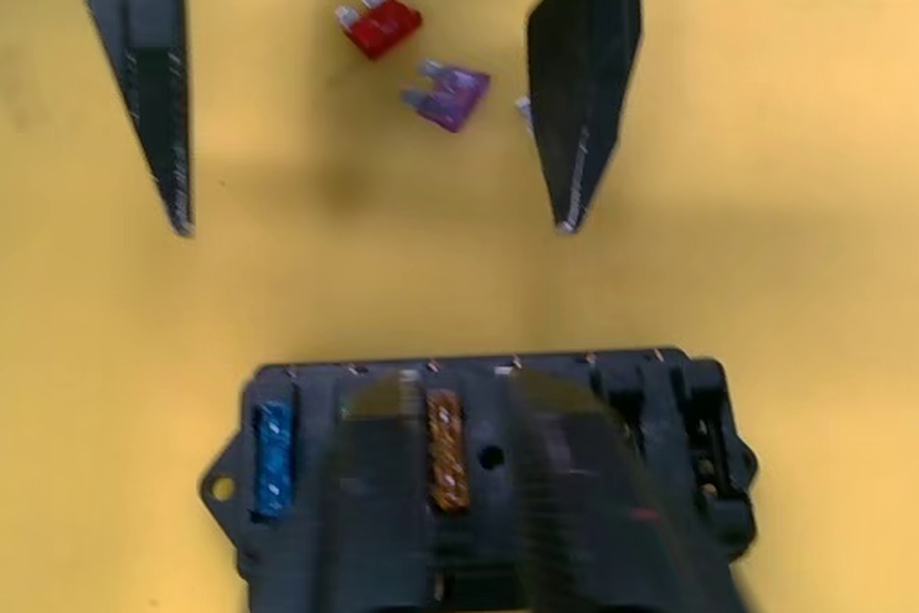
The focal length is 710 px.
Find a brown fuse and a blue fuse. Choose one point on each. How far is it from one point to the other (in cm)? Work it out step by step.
Brown fuse: at (446, 455), depth ≈ 12.2 cm
Blue fuse: at (276, 414), depth ≈ 12.5 cm
Difference across the image ≈ 3.1 cm
Depth difference = 12.5 - 12.2 = 0.3 cm
Distance = √(difference across the image² + depth difference²) = √(3.1² + 0.3²) = 3.1 cm
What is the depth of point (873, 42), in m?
0.188
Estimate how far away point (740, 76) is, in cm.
18.5
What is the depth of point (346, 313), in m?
0.164
